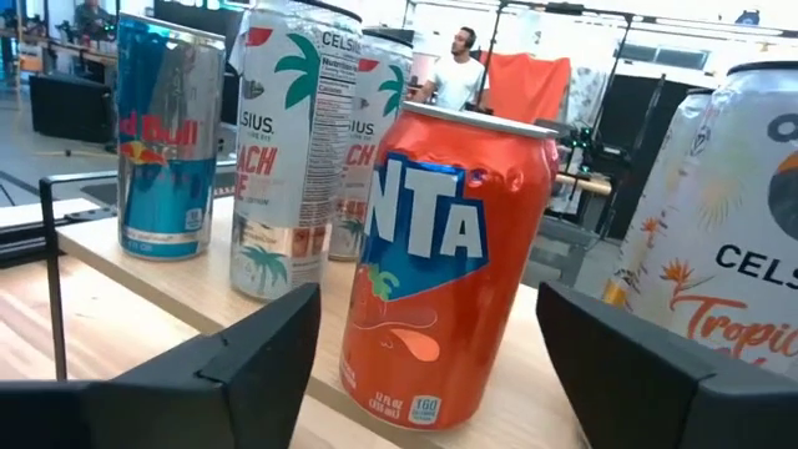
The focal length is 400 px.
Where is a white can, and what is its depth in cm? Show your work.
Location: (387, 51)
Edge pixels: (353, 259), (389, 36)
Size in the image = √((389 - 353)² + (259 - 36)²) = 226 px
Real size ≈ 15.3 cm
Distance from the camera = focal length × real size / size in the image = 400 × 15.3 / 226 = 27.1 cm
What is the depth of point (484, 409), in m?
0.181
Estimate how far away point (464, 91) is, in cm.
336.1
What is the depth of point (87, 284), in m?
0.449
